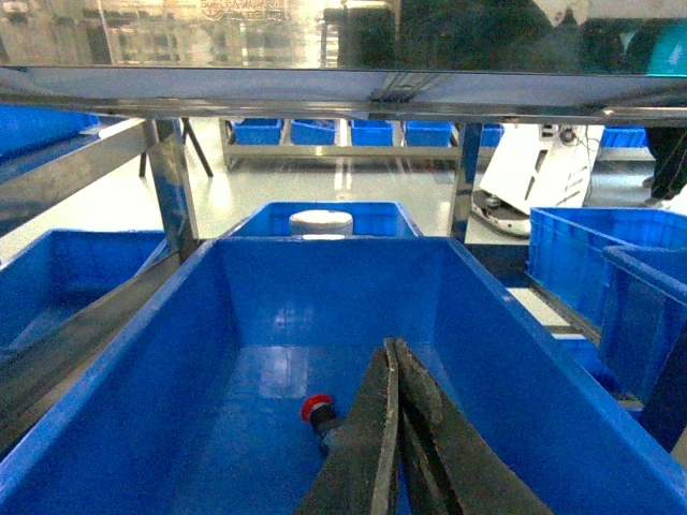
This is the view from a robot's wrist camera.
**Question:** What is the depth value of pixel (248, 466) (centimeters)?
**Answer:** 43.6

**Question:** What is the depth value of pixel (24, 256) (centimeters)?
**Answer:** 101.7

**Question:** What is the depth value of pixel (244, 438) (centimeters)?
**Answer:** 47.2

